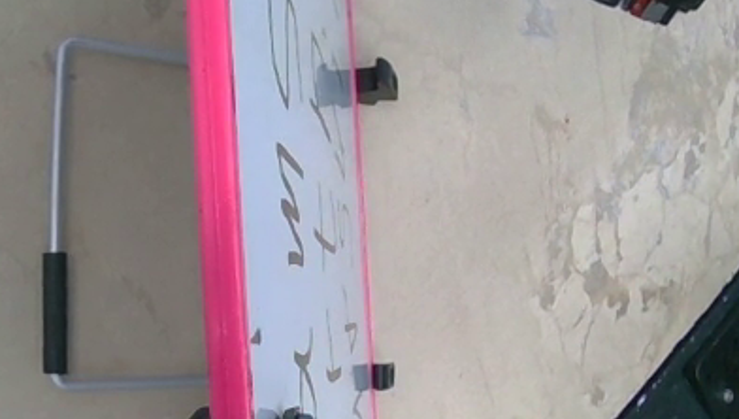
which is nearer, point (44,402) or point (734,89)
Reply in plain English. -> Of point (44,402) and point (734,89), the shallower in depth is point (44,402).
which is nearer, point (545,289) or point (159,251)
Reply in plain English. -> Of point (545,289) and point (159,251), the shallower in depth is point (159,251).
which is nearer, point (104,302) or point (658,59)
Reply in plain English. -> Of point (104,302) and point (658,59), the shallower in depth is point (104,302).
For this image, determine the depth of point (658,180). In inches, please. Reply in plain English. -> The camera sees point (658,180) at a depth of 23.0 inches.
